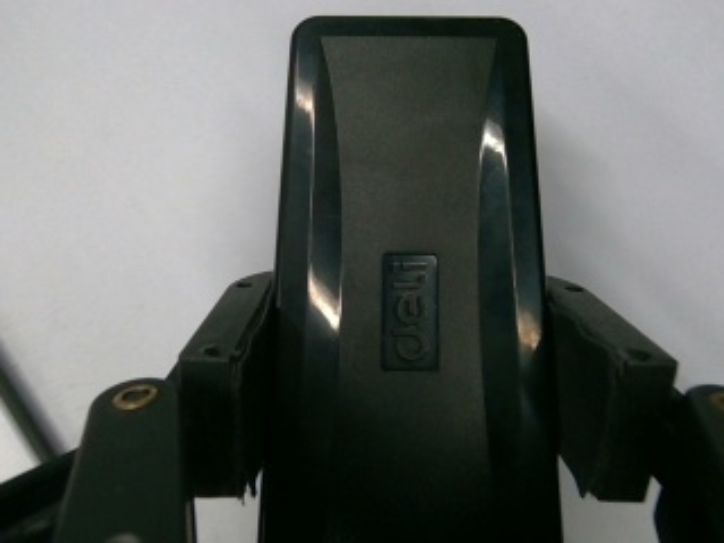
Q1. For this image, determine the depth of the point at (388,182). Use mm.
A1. 81 mm or so.

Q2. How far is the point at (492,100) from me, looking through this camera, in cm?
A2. Approximately 8.4 cm.

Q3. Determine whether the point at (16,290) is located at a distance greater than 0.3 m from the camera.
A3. No.

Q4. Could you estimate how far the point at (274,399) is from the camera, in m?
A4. 0.074 m from the camera.

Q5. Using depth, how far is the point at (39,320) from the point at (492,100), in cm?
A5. roughly 12.9 cm

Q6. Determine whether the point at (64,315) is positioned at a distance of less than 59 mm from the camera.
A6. No.

